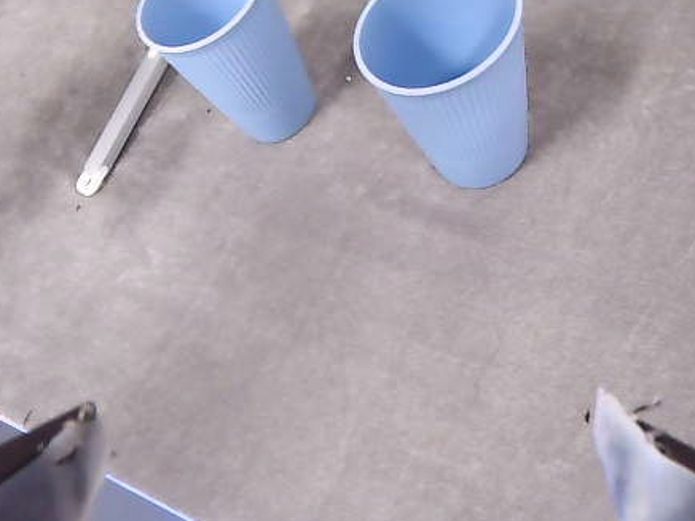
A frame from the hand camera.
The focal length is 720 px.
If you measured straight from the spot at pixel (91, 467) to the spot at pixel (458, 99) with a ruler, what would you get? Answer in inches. 10.4 in
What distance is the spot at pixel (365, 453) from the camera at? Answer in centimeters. 37.7 cm
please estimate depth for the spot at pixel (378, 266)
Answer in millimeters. 426 mm
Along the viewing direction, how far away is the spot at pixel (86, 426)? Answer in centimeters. 11.7 cm
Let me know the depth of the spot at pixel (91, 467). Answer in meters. 0.121 m
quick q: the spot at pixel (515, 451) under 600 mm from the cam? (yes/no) yes
